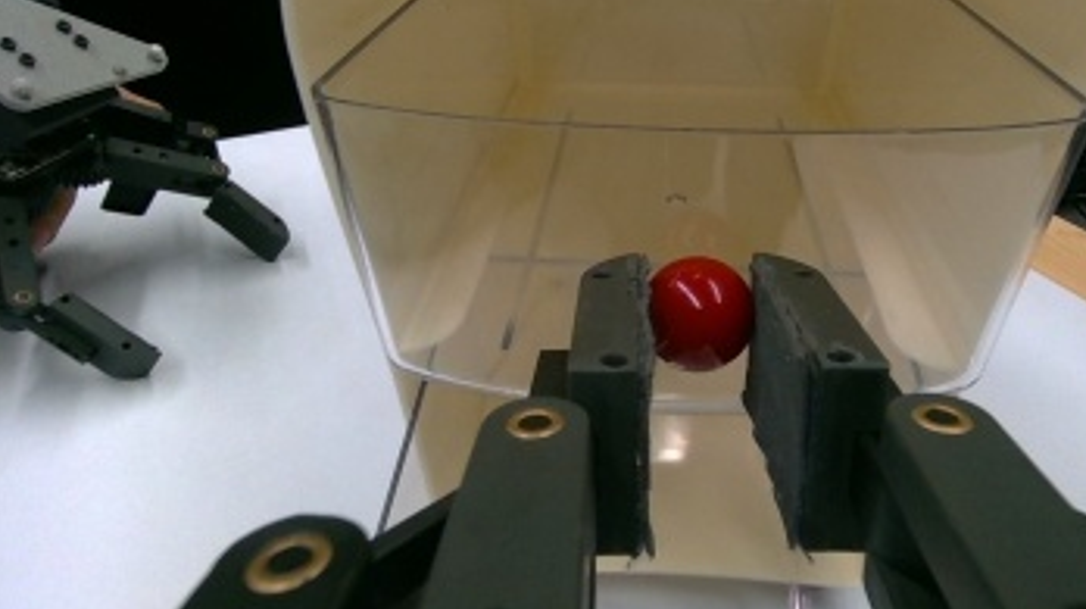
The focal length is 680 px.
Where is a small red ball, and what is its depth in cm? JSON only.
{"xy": [697, 310], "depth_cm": 9.3}
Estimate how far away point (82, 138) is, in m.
0.282
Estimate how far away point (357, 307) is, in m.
0.317
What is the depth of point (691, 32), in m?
0.259
